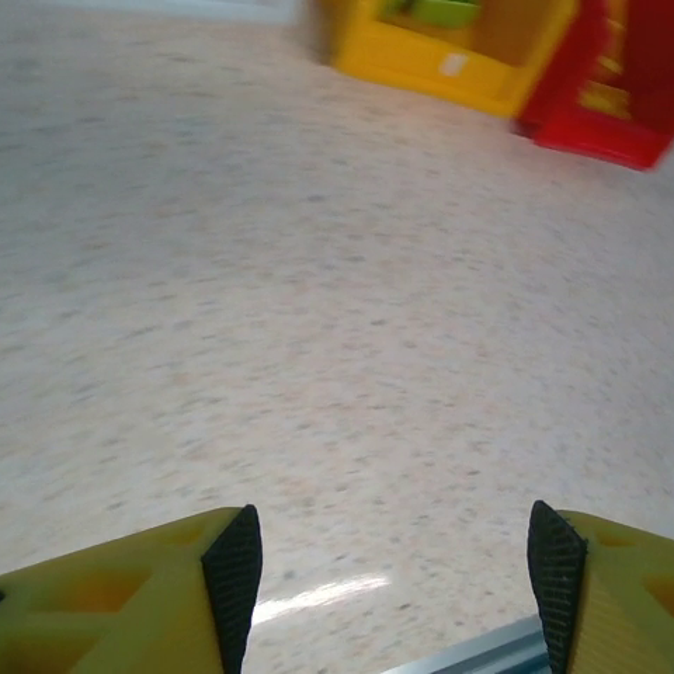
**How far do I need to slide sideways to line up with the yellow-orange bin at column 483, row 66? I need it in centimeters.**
4.6 centimeters right.

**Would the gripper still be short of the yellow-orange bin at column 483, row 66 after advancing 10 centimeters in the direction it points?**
Yes.

